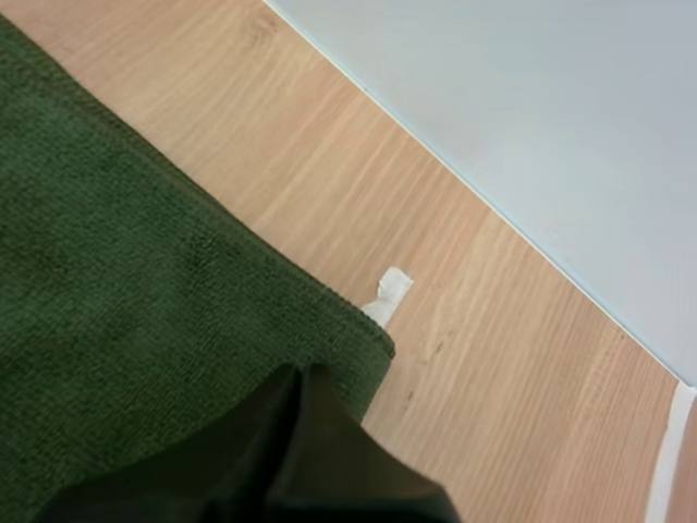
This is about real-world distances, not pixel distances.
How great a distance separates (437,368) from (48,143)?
0.510 ft

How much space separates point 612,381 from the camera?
0.20 m

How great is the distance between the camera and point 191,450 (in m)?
0.06

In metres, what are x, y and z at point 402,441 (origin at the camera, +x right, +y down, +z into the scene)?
(0.018, 0.066, 0.157)

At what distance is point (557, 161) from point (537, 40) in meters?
0.05

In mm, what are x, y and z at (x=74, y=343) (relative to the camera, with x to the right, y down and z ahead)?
(-80, 22, 119)

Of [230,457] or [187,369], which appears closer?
[230,457]

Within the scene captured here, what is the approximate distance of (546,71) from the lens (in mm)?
137

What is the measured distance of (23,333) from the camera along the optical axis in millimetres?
115

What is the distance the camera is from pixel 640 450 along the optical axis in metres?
0.20

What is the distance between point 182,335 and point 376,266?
3.02 inches

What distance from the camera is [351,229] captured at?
170mm

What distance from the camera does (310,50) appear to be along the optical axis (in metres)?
0.18

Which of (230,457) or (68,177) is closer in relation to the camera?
(230,457)

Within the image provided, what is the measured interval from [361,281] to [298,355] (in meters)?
0.04

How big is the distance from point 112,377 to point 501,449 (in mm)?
146

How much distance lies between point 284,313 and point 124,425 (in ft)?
0.18

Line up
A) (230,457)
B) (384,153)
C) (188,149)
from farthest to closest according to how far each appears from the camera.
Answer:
(384,153), (188,149), (230,457)

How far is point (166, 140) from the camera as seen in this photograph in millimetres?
151

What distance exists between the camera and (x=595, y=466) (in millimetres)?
186

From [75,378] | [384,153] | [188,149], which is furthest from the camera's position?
[384,153]

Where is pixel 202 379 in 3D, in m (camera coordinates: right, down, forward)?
(-0.047, 0.035, 0.129)

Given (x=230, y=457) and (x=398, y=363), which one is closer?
(x=230, y=457)
